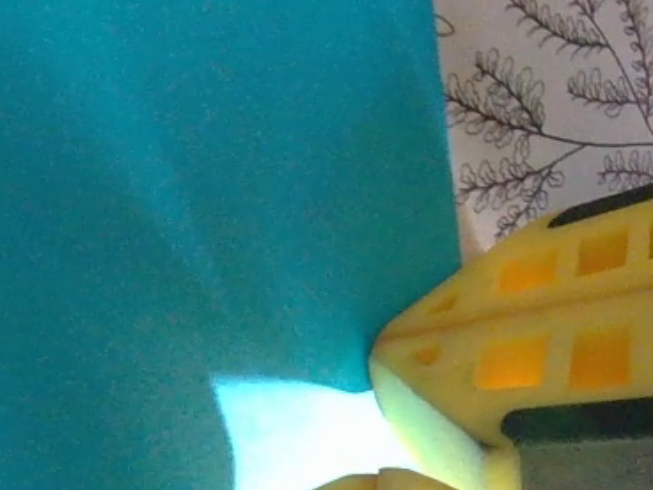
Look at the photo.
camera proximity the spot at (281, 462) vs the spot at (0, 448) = spot at (0, 448)
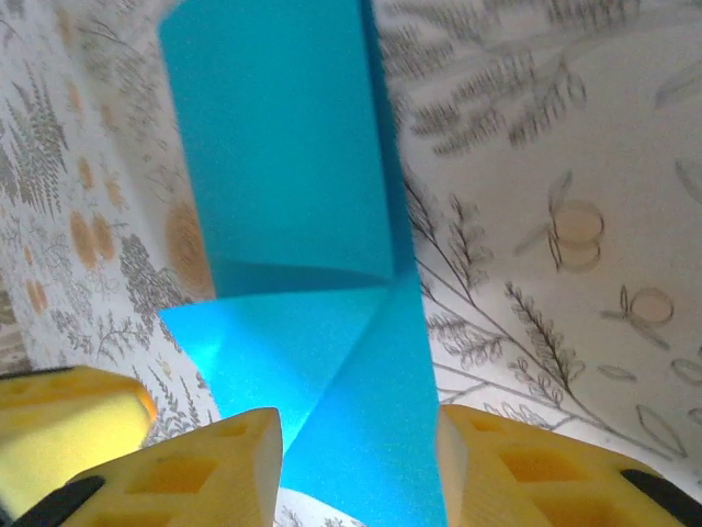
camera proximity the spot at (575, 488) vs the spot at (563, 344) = spot at (575, 488)
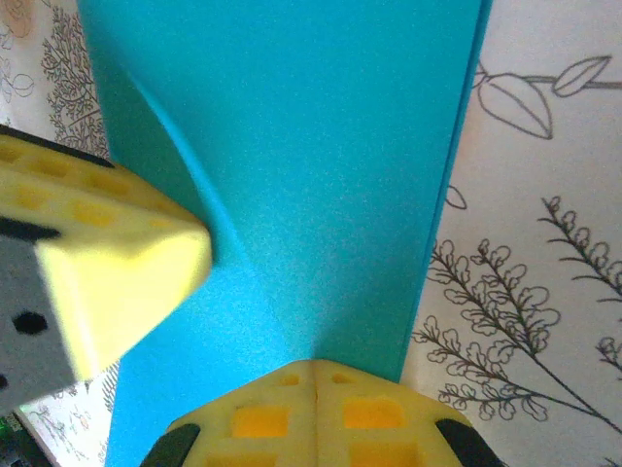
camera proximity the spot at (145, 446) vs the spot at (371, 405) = spot at (371, 405)
